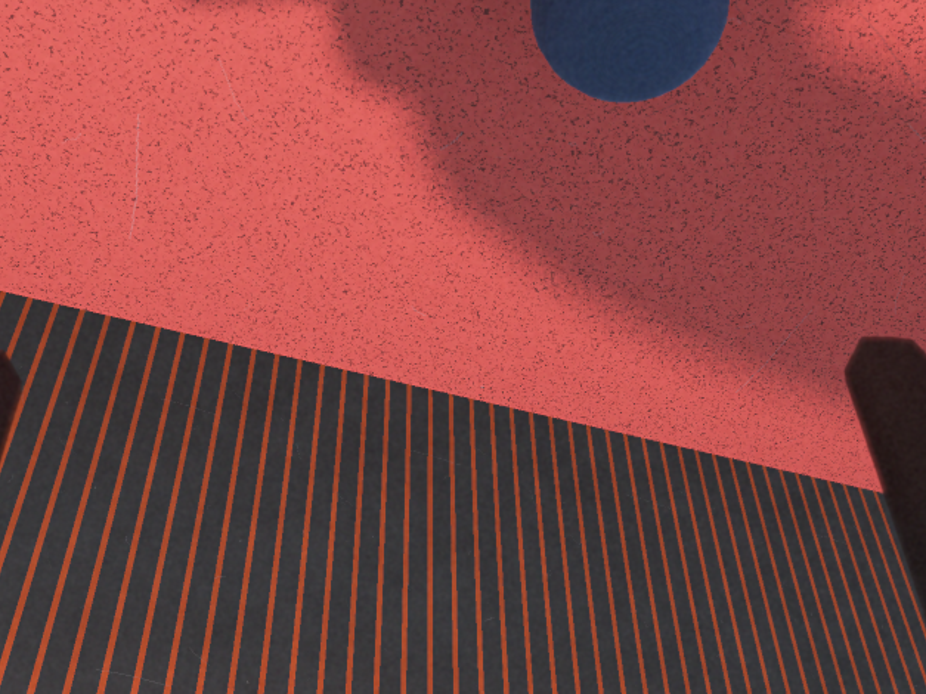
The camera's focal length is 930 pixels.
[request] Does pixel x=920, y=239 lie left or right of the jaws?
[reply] right
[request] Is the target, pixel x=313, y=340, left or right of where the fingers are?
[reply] left
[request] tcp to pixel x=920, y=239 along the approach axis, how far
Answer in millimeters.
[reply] 202 mm
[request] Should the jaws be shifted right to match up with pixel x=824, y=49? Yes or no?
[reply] yes
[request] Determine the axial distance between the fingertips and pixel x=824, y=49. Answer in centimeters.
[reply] 20.1 cm
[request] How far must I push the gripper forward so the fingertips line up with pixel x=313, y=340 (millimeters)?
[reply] 205 mm
